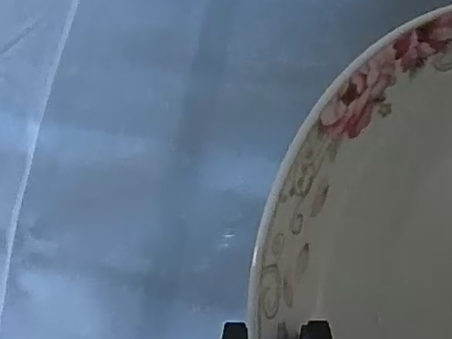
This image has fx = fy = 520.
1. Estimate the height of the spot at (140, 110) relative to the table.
It's 0.0 cm up.
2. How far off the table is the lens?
The camera is at 14.8 cm.
